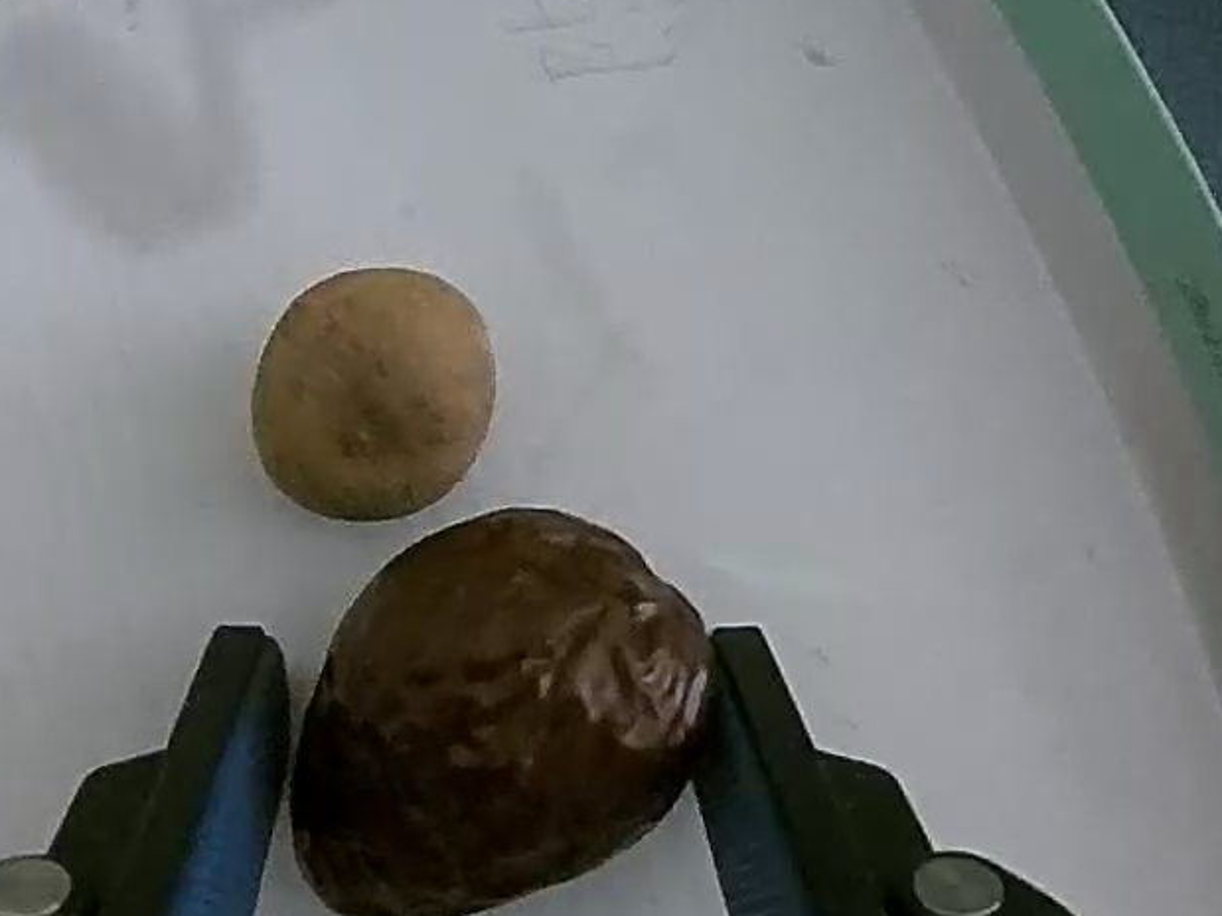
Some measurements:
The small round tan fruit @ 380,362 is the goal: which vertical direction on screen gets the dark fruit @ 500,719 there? Up
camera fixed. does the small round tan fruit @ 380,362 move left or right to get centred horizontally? Right
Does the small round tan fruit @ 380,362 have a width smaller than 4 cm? Yes
